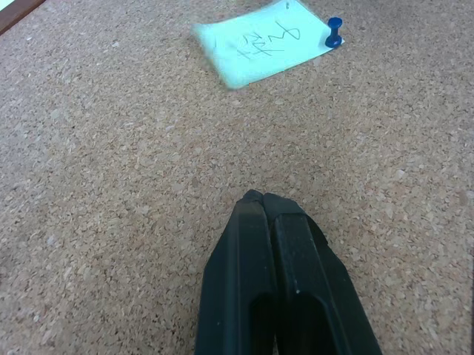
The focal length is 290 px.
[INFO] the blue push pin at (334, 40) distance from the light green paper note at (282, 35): 3 cm
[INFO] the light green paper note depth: 15 cm
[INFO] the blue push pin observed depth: 14 cm
